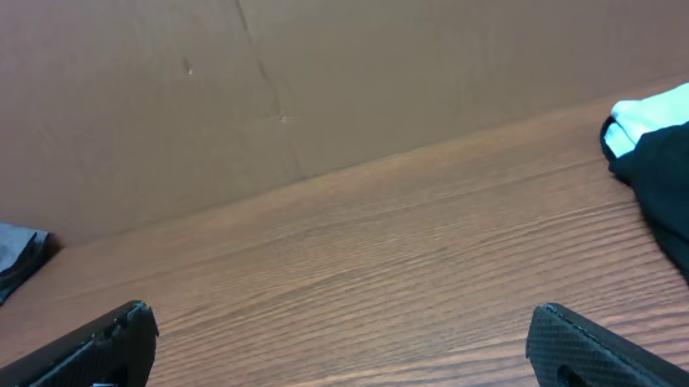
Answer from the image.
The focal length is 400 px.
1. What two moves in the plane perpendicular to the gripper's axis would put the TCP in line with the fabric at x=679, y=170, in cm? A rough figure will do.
Move the gripper 27 cm to the right and 6 cm down.
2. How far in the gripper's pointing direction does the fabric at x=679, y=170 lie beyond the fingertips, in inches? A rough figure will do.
About 9 in.
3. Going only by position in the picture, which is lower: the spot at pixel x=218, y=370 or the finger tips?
The spot at pixel x=218, y=370 is lower in the picture.
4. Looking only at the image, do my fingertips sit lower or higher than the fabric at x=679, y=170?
In the image, the fingertips appear lower than the fabric at x=679, y=170.
